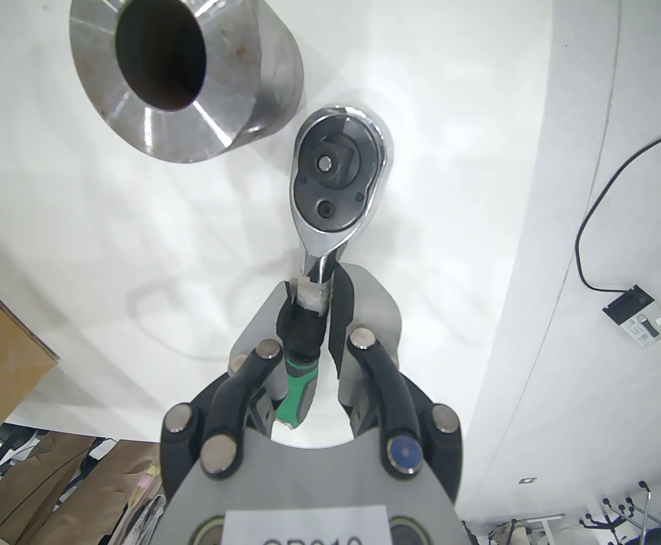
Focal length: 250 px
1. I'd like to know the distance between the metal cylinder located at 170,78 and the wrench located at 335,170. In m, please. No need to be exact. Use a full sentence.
The straight-line distance between the metal cylinder located at 170,78 and the wrench located at 335,170 is 0.05 m.
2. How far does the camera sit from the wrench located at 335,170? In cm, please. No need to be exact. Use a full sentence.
The wrench located at 335,170 is at a depth of 8 cm.
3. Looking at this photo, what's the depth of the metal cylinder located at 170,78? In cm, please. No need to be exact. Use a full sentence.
The metal cylinder located at 170,78 sits 5 cm from the camera.
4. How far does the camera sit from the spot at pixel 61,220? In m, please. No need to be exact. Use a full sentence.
The camera sees the spot at pixel 61,220 at a depth of 0.12 m.
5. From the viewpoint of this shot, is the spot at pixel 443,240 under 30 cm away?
Yes
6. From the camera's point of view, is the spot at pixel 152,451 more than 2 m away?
No
